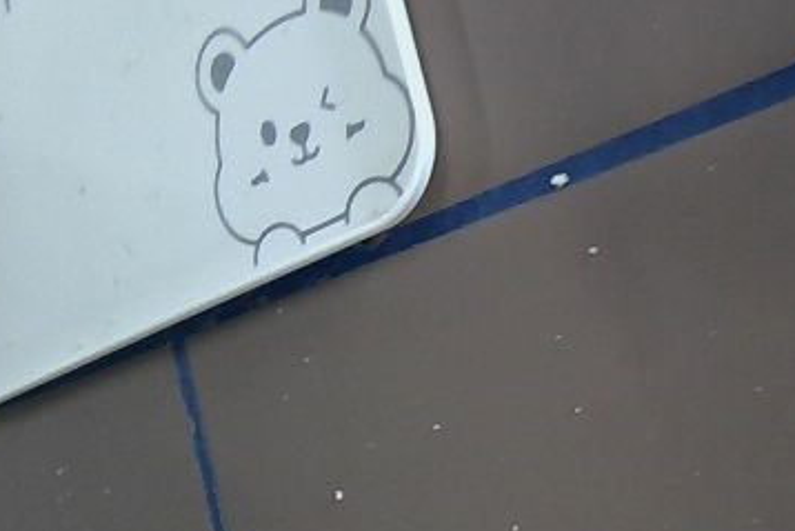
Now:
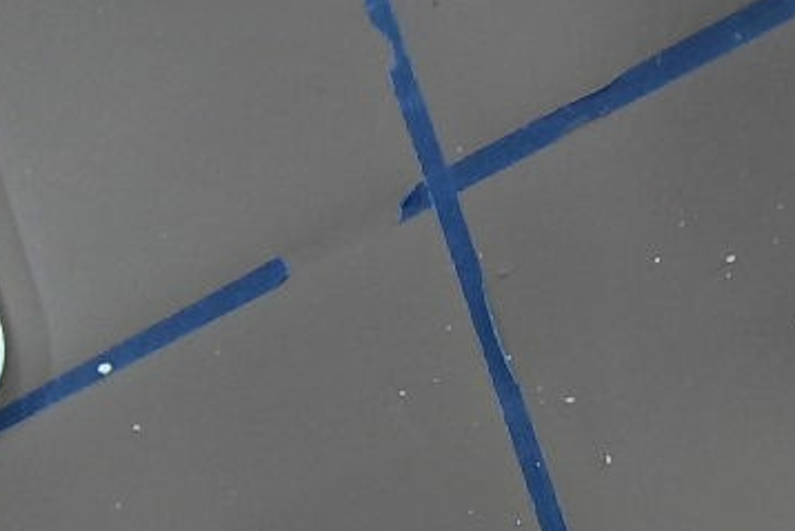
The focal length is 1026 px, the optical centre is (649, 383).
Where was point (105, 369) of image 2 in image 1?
[559, 181]
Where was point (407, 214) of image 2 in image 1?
out of view
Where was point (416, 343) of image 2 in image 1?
out of view
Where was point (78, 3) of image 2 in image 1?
out of view
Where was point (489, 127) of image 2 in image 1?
out of view
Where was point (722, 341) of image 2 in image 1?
out of view
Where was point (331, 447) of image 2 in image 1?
out of view
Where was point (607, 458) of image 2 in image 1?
out of view
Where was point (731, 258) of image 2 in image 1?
out of view
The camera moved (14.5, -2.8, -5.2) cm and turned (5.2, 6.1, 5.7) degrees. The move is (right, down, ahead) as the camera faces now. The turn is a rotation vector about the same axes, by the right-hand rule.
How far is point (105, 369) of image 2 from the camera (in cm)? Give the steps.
In image 1: (559, 181)
Lens distortion: small
Corrected for the turn = (559, 181) rotated by (-5.2, -6.1, -5.7) degrees = (434, 289)
Parallax in x = 434 - 105 = 329 px
Pixels from centre = 434 - 649 = -215 px
Depth = (focal length * move right - pixels from centre * move ahead) / parallax = (1026 * 14.5 - (-215) * (-5.2)) / 329 = (14877 - 1118) / 329 = 13759 / 329 = 41.8 cm
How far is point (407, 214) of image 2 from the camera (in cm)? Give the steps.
In image 1: out of view, so can't triangulate
Estimated depth: about 35.8 cm
